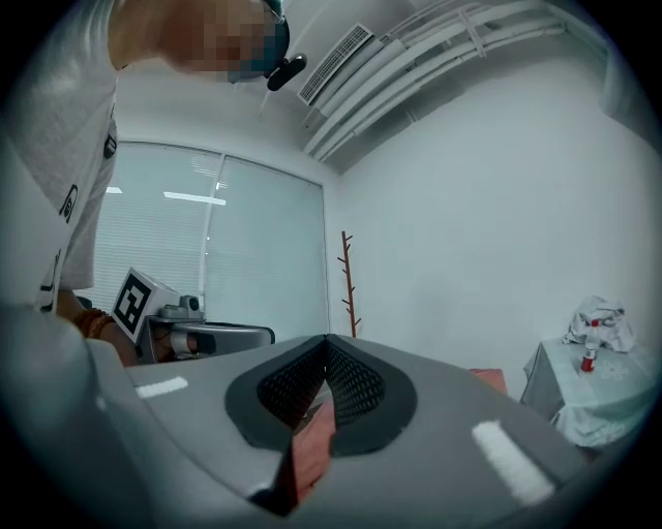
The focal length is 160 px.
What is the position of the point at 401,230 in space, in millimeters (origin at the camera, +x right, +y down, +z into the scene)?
(642, -261, 1303)

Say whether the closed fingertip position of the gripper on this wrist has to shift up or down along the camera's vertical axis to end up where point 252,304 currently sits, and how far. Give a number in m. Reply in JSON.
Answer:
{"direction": "down", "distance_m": 0.307}

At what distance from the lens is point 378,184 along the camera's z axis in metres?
1.51

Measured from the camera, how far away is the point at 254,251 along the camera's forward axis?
1252 millimetres

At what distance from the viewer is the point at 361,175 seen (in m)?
1.70

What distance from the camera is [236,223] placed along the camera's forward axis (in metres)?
1.18

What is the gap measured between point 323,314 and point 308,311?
0.588 ft

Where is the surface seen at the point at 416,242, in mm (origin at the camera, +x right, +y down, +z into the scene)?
(718, -149, 1193)

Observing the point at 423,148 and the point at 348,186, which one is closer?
the point at 423,148

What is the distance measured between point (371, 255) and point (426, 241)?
1.844ft

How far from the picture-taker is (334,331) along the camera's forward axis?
5.266ft

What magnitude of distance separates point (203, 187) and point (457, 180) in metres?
2.02

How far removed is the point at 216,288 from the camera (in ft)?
3.38

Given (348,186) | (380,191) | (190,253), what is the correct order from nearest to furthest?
(190,253), (380,191), (348,186)

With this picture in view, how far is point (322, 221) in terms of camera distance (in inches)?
68.07

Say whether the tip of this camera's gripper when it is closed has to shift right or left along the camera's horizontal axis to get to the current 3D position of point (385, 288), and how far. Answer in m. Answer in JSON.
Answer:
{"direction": "right", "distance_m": 0.529}

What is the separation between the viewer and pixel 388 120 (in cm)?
137.3

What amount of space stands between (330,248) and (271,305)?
864mm

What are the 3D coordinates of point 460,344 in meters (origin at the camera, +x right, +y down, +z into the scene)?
(0.940, 0.605, 0.845)

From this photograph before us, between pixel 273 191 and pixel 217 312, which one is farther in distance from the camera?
pixel 273 191

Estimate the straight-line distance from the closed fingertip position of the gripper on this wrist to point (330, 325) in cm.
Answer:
161.1

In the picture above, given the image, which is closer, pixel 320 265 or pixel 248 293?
pixel 248 293

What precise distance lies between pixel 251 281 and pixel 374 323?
1211mm

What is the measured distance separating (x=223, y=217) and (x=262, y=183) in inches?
19.89

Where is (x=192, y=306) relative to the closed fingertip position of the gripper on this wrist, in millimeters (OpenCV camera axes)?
(-187, 13, 70)

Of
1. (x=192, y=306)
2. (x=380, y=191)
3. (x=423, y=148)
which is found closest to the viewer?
(x=192, y=306)

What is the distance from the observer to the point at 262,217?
1325 mm
